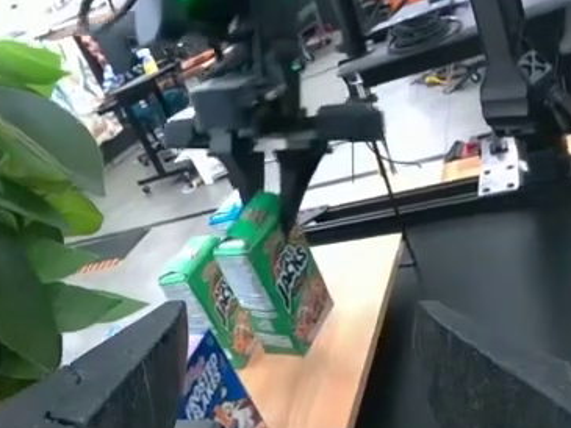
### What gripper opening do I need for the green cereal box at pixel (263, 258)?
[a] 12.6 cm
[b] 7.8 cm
[b] 7.8 cm

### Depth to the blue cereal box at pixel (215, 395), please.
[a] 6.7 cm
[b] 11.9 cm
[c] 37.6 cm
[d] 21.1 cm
[c] 37.6 cm

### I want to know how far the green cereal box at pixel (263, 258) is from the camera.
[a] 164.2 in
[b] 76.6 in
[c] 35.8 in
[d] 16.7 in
[d] 16.7 in

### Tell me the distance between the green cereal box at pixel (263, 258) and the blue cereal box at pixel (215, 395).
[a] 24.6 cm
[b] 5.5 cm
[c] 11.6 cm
[c] 11.6 cm

